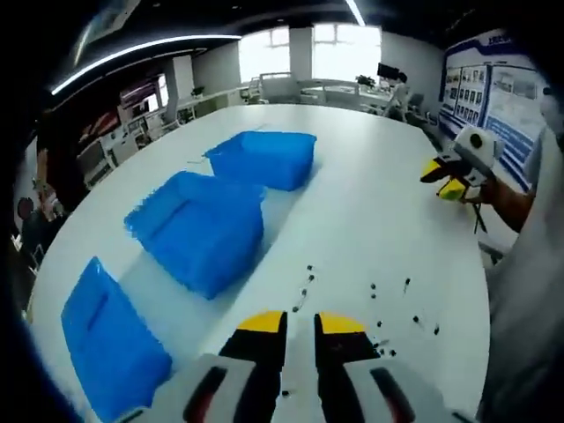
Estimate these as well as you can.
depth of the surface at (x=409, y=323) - 13.5 cm
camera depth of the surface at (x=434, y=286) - 15.7 cm
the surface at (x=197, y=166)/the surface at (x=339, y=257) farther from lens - the surface at (x=197, y=166)
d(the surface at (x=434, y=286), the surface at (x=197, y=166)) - 47.1 cm
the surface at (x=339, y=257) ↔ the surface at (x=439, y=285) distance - 12.6 cm
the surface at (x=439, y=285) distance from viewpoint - 15.7 cm
